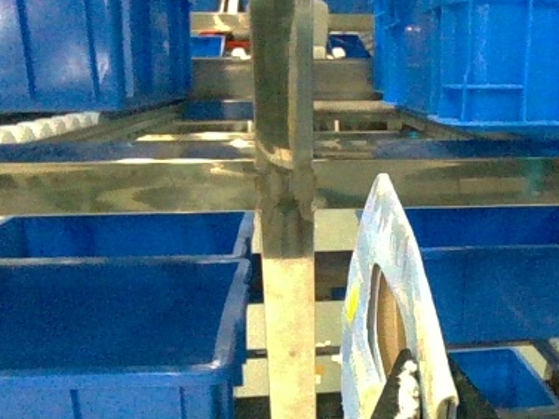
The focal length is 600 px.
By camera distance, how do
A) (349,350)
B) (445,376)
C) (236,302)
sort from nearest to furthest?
1. (445,376)
2. (349,350)
3. (236,302)

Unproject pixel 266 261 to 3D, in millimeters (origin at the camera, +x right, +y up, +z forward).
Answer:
(-8, -36, 421)

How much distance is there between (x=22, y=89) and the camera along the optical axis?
68.0cm

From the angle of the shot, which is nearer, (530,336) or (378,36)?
(378,36)

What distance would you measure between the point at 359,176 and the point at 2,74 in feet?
1.498

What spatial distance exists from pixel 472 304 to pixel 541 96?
2.062 feet

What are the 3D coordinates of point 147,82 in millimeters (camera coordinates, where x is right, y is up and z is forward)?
(-160, 158, 778)

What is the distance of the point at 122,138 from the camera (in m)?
0.704

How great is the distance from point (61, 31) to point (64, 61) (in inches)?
1.17

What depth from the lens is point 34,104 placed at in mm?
680

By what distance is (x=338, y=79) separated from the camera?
3.569 ft

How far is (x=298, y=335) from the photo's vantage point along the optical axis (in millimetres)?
450

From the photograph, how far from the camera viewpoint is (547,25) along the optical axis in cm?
36.3

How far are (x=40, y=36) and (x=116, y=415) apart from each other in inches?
15.50

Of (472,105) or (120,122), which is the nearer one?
(472,105)

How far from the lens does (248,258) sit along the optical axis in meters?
0.953

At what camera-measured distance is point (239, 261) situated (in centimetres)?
90.2

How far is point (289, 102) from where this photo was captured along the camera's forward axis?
0.377 meters

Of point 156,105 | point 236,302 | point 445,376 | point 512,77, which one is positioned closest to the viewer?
point 445,376

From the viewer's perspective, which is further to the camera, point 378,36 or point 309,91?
point 378,36

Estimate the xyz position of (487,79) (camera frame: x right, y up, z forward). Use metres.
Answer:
(0.134, 0.085, 0.377)

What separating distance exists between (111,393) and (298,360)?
211mm

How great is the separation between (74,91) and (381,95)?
0.561m
